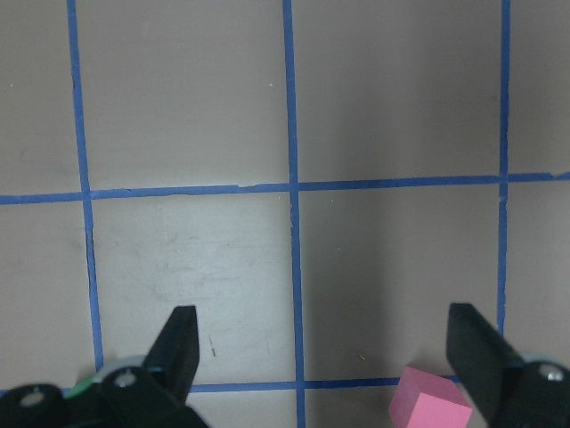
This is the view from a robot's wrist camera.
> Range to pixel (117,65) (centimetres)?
Its depth is about 46.1 centimetres.
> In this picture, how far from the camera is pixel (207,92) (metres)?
0.463 metres from the camera.
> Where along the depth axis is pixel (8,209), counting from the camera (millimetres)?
That's 475 millimetres.
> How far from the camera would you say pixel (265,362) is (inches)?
It's about 19.4 inches away.
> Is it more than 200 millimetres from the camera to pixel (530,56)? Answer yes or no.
Yes
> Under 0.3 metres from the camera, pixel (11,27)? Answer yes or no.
No
